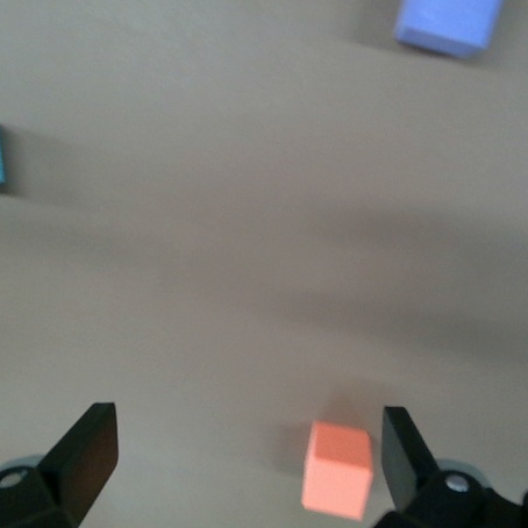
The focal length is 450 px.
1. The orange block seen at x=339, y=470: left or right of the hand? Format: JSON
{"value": "right"}
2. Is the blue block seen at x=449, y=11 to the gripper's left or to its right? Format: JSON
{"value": "right"}
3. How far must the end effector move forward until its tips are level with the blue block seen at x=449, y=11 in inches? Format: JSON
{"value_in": 7.2}
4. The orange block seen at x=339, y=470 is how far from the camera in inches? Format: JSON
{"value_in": 17.6}
